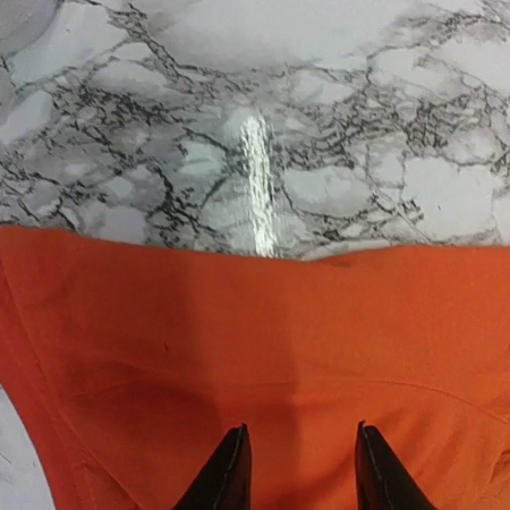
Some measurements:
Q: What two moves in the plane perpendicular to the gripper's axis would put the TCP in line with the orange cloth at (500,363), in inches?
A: right: 4.2in and down: 1.8in
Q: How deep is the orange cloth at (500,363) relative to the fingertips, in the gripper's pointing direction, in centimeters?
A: ~7.7cm
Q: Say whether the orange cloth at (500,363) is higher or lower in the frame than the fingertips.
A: higher
